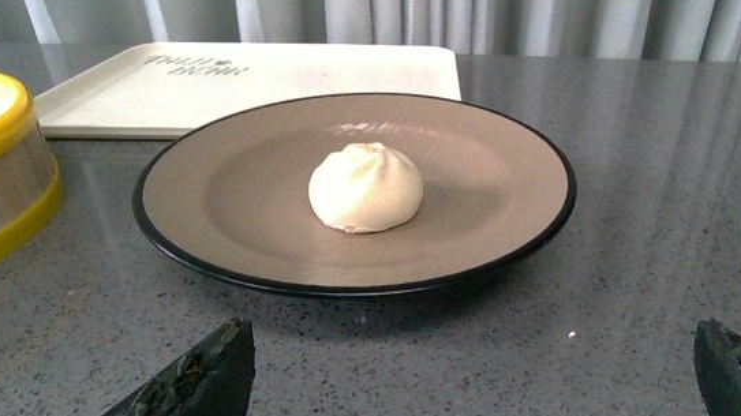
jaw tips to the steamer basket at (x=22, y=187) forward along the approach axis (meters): 0.197
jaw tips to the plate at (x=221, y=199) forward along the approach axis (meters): 0.179
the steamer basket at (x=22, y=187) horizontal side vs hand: left
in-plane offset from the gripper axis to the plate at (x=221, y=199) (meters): left by 0.114 and down by 0.069
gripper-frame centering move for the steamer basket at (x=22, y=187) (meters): left by 0.235 and down by 0.071
